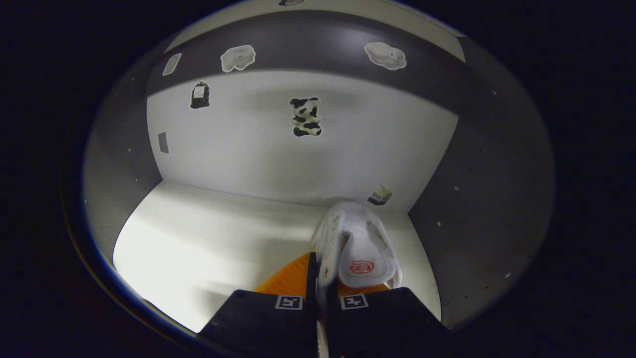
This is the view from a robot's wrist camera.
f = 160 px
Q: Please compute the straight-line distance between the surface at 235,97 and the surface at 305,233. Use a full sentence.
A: The surface at 305,233 lies at a distance from the surface at 235,97 of about 0.212 m.
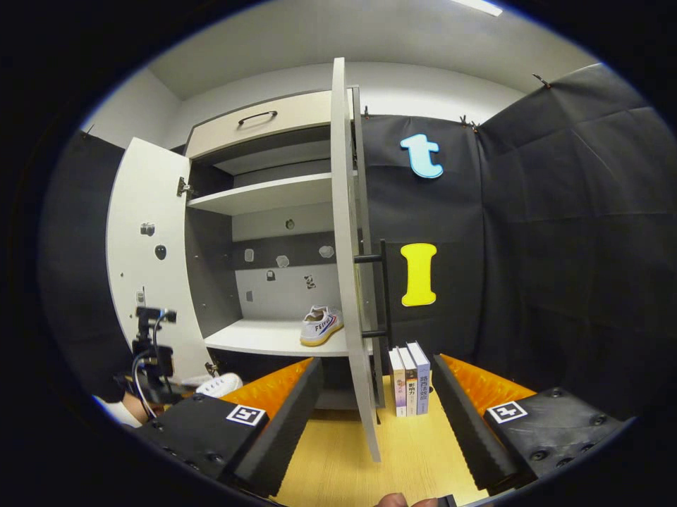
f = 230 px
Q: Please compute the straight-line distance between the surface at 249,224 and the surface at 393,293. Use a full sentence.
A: The surface at 393,293 lies at a distance from the surface at 249,224 of about 0.692 m.
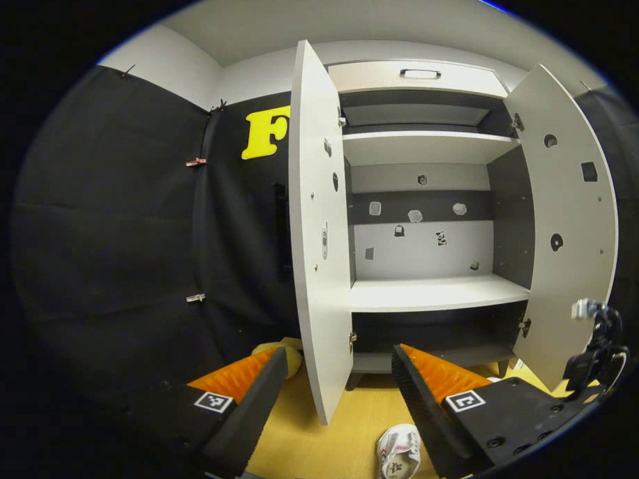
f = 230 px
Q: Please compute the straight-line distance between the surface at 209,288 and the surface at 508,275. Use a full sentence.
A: The surface at 508,275 lies at a distance from the surface at 209,288 of about 1.160 m.
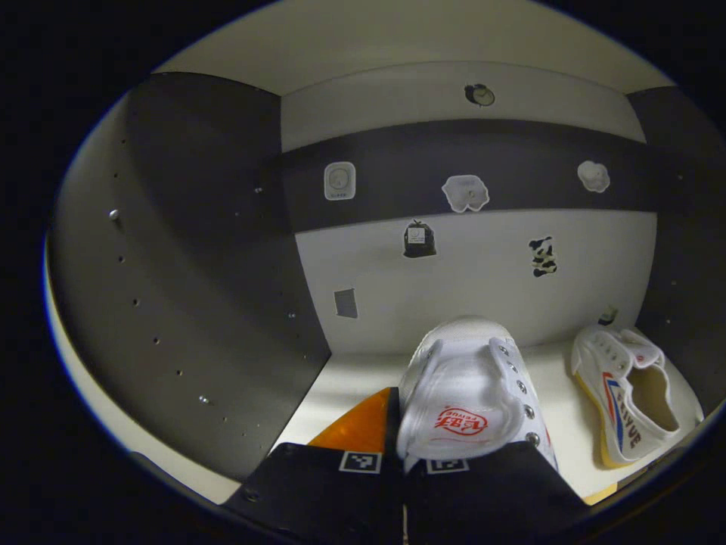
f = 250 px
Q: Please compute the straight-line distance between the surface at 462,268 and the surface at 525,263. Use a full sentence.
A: The surface at 525,263 lies at a distance from the surface at 462,268 of about 0.075 m.
